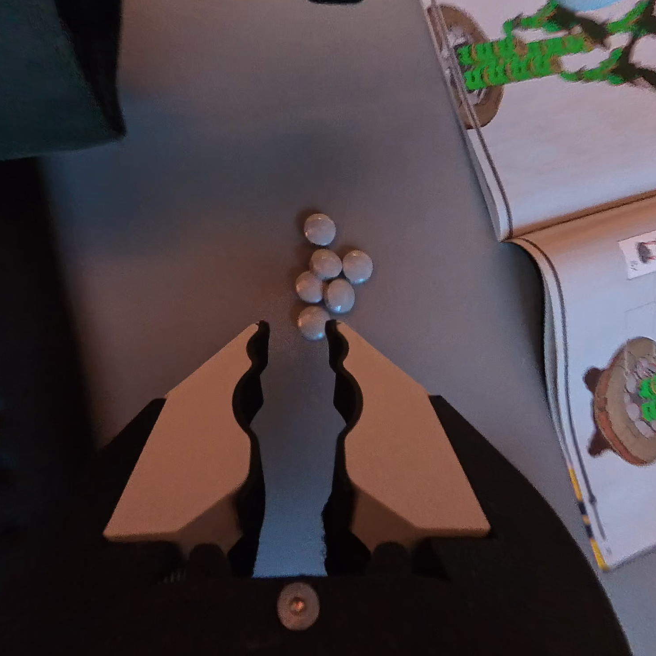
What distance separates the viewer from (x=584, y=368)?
0.20 metres

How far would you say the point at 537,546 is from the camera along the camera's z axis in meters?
0.06

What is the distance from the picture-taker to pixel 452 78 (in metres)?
0.21

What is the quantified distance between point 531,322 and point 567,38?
16.9cm

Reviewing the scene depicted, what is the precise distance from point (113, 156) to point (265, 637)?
196mm

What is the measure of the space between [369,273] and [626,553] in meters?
0.20

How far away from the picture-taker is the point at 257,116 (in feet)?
0.61

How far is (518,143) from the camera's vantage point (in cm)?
21.4

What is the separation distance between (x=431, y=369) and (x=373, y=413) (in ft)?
0.35

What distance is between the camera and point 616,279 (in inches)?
7.71

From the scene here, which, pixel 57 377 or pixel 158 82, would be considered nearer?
pixel 57 377

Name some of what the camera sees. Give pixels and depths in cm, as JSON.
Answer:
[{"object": "open instruction booklet", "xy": [597, 162], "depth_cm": 22.3}, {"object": "grey table", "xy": [200, 125], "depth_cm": 18.0}]

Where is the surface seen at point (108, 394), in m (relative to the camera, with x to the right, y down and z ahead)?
(-0.099, 0.031, 0.152)

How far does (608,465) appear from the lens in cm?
20.0

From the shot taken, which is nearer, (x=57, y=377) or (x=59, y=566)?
(x=59, y=566)

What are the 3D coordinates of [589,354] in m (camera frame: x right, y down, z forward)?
(0.135, 0.016, 0.196)

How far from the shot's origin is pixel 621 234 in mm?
201

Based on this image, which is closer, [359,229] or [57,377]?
[57,377]
